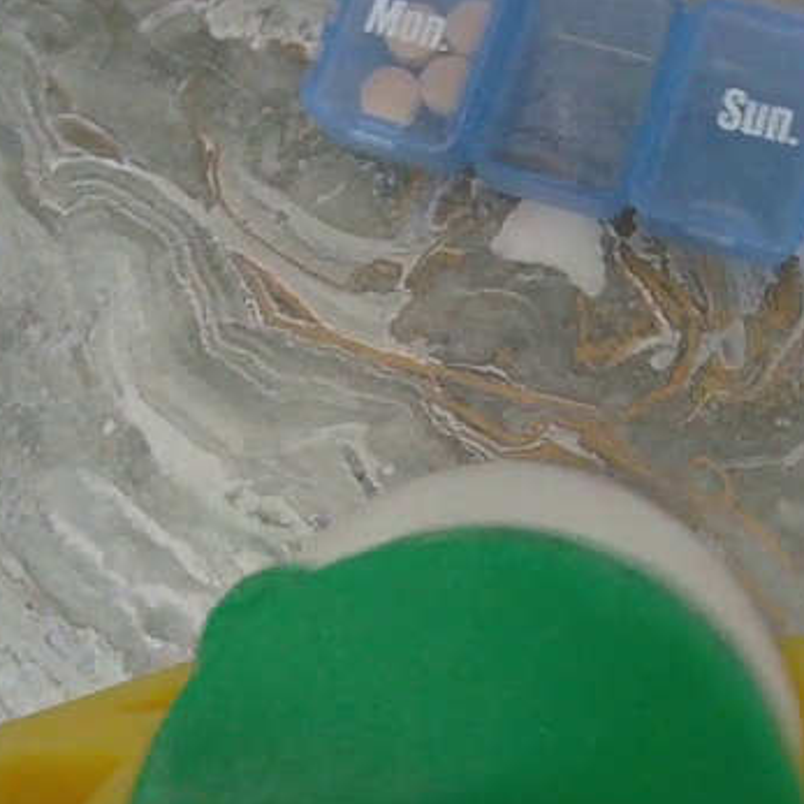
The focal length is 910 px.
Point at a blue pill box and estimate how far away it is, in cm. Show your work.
Position in the image: (737, 144)
Edge pixels: (705, 246), (777, 9)
Apparent size = √((777 − 705)² + (246 − 9)²) = 248 px
Actual size ≈ 4.1 cm
Distance = focal length × actual size / apparent size = 910 × 4.1 / 248 = 15.0 cm
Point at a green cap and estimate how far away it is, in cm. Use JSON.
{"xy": [485, 712], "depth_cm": 6.0}
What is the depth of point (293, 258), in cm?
16.9
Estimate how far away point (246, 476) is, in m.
0.163
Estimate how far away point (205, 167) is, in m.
0.174
